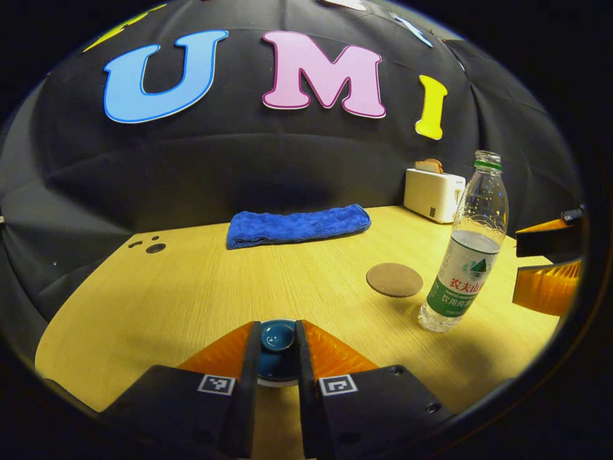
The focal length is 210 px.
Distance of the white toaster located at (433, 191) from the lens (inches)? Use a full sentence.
The z-distance from the camera to the white toaster located at (433, 191) is 20.8 inches.
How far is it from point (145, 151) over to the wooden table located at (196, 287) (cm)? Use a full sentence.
The estimated distance from the wooden table located at (196, 287) to point (145, 151) is 39.0 centimeters.
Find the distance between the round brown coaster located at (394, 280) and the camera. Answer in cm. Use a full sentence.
The distance between the lens and the round brown coaster located at (394, 280) is 29.6 centimeters.
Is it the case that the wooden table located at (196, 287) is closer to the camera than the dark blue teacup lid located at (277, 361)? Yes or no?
No.
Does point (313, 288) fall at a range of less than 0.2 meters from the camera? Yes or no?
No.
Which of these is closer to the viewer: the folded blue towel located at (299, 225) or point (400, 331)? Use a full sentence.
Measured from the camera, the closer of the folded blue towel located at (299, 225) and point (400, 331) is point (400, 331).
